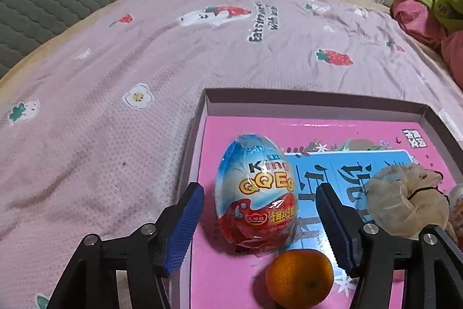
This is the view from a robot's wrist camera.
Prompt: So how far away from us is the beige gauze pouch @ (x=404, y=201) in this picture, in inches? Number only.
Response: 4.7

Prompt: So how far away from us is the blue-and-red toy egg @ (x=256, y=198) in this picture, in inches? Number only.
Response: 4.3

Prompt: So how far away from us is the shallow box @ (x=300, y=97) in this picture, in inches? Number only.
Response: 8.7

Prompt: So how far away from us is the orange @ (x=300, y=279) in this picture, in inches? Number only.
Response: 3.6

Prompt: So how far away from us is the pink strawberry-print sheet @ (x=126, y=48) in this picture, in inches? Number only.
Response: 11.0

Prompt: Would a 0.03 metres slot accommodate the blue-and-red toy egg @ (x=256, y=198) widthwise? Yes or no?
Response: no

